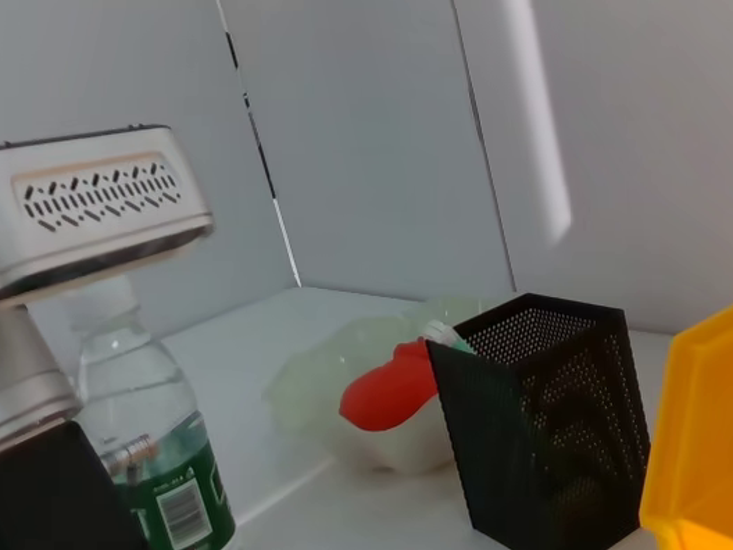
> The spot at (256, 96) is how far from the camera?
40.1 inches
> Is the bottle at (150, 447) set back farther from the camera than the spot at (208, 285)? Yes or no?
no
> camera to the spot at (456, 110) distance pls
29.1 inches
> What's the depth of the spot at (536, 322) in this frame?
17.8 inches
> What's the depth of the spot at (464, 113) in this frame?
28.8 inches
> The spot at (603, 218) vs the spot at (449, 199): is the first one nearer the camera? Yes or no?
yes
